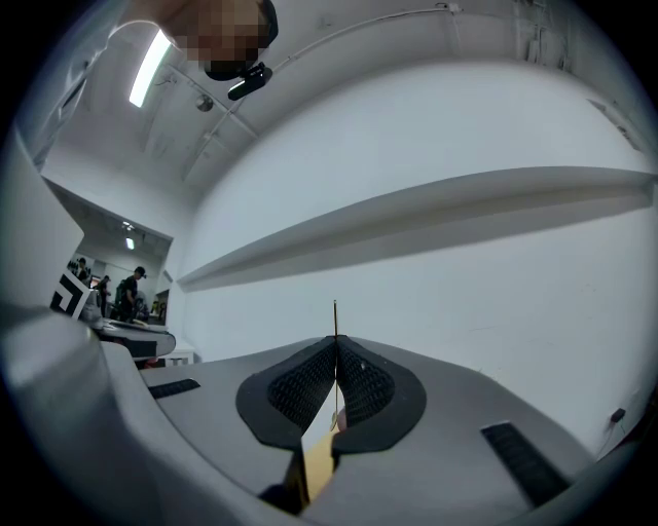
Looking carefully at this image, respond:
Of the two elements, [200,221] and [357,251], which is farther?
[200,221]

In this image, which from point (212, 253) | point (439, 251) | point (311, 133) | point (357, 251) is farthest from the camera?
point (212, 253)

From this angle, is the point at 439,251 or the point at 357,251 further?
the point at 357,251

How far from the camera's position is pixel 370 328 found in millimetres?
493

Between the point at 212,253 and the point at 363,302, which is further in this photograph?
the point at 212,253

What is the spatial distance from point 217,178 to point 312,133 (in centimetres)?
186.1

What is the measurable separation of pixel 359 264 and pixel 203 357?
1565mm

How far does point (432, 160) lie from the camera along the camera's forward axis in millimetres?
361

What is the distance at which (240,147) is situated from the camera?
1.539 m

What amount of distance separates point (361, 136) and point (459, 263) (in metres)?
0.577

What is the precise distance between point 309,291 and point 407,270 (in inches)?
15.55

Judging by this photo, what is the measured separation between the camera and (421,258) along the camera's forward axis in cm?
47.4

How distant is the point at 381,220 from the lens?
0.562 meters

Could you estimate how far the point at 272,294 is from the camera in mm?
755

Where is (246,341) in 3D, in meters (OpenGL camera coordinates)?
(-0.497, -0.460, -0.769)

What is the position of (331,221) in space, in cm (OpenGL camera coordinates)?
(-0.4, 14.9, -55.9)

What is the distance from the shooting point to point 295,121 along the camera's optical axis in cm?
93.7

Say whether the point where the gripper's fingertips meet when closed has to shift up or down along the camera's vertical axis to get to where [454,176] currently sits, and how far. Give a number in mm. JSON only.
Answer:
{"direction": "up", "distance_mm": 288}

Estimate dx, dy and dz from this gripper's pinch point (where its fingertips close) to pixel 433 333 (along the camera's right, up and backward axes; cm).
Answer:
(31.0, -16.3, -28.9)

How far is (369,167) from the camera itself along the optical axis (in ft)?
1.494

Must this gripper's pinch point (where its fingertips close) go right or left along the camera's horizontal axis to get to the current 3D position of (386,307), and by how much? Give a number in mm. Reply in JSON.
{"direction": "right", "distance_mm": 184}

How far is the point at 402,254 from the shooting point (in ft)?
1.664

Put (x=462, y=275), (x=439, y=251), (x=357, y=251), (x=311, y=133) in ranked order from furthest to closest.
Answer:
(x=311, y=133) > (x=357, y=251) > (x=439, y=251) > (x=462, y=275)

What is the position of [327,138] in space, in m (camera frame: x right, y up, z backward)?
(-0.024, 0.582, -0.617)

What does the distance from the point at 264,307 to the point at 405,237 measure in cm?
73.8

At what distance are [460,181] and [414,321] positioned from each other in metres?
0.439

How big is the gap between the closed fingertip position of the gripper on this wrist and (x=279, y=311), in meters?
0.675
